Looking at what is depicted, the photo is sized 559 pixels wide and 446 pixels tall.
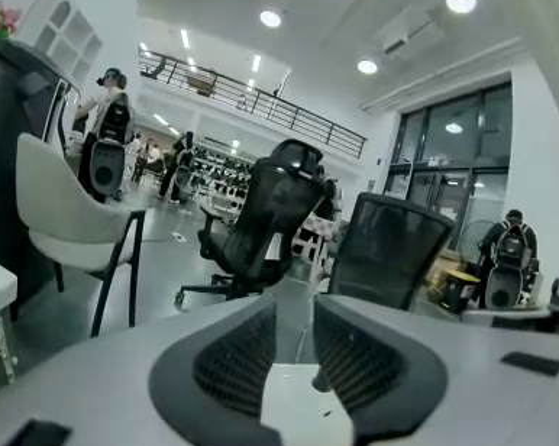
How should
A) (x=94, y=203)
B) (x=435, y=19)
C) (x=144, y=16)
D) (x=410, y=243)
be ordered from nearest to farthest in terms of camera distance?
1. (x=94, y=203)
2. (x=410, y=243)
3. (x=435, y=19)
4. (x=144, y=16)

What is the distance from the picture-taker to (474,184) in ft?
11.56

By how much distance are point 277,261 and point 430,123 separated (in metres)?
6.12

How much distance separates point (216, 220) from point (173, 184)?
3.90 m

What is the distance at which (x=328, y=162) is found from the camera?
6436mm

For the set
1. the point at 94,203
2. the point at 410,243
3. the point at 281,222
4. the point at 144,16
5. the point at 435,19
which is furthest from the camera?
the point at 144,16

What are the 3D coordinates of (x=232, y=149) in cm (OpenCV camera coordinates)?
(-142.8, -215.9, 621.5)

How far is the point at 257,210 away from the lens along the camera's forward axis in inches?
45.85

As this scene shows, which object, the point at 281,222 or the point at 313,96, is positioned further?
the point at 313,96

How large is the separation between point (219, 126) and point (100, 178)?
465.4 centimetres

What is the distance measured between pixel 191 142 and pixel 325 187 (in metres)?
4.07

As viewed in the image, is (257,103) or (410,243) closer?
(410,243)

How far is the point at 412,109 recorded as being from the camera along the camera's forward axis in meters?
5.19

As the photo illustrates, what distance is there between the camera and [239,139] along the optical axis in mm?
6034

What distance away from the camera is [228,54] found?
5267mm

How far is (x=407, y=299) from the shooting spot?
39.87 inches

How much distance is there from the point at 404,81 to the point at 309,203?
6326 mm

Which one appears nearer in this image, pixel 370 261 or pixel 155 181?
pixel 370 261

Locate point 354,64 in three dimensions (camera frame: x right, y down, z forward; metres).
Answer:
(2.268, -4.806, 5.377)

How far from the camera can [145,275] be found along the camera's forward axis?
1.50 m

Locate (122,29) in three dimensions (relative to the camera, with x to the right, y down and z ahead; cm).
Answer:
(-227.6, -259.0, 197.1)

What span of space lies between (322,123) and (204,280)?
6.04m

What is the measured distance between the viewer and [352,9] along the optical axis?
3.58 m
